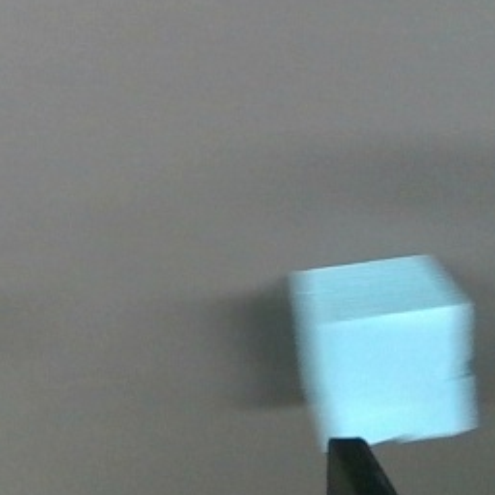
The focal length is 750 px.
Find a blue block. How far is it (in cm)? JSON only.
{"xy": [381, 327], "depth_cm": 30.3}
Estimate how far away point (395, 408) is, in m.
0.310
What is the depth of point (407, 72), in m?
0.341
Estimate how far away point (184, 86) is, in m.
0.347
